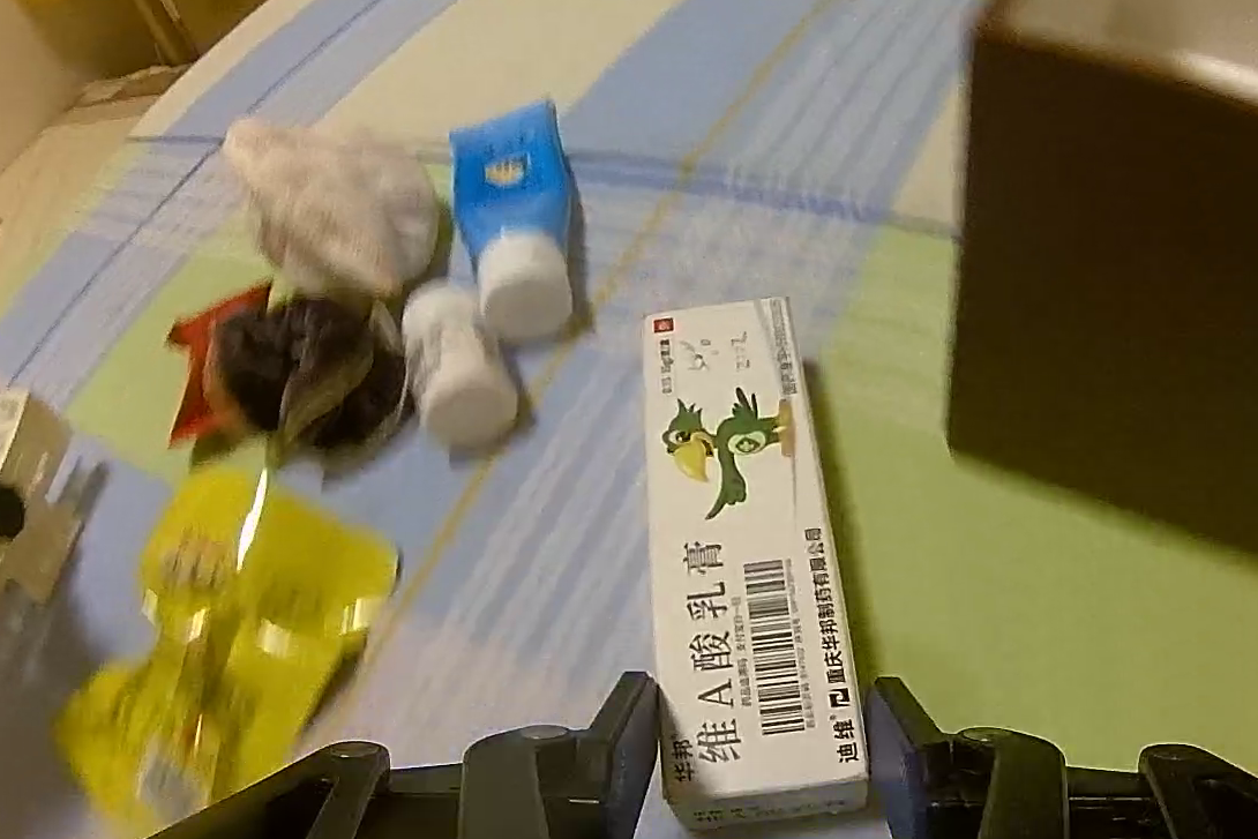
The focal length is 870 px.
How wide is the white box at pixel column 747, row 559, for grasping purposes? Tell me briefly.
Somewhere near 35 millimeters.
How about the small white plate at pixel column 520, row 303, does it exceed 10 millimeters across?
No small white plate in view, so I can't say.
